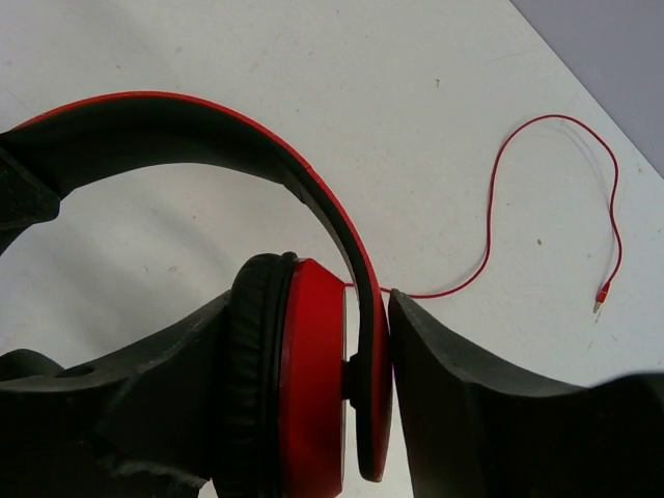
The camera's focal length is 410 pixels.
29 cm: is the spot at pixel (629, 108) farther than that from the camera? (Y/N) -> Y.
Can you estimate how far the spot at pixel (199, 71) is from the spot at pixel (34, 189)? -> 22.2 cm.
Tell me the distance from the camera to the spot at pixel (377, 51). -> 41.4 cm.
Work out how far the spot at pixel (454, 170) is from the camera's viewpoint. -> 42.3 cm.
Which one is farther, camera-wise: the spot at pixel (59, 292) or the spot at pixel (201, 149)? -> The spot at pixel (59, 292).
Range to the spot at pixel (199, 71)? -> 35.2 cm.
distance camera the spot at pixel (34, 189) -> 17.4 cm.
